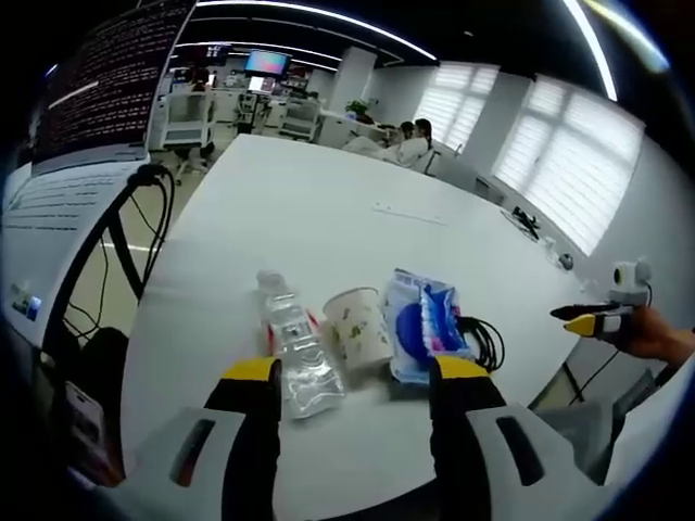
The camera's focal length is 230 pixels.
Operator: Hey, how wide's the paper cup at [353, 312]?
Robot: 5.2 cm
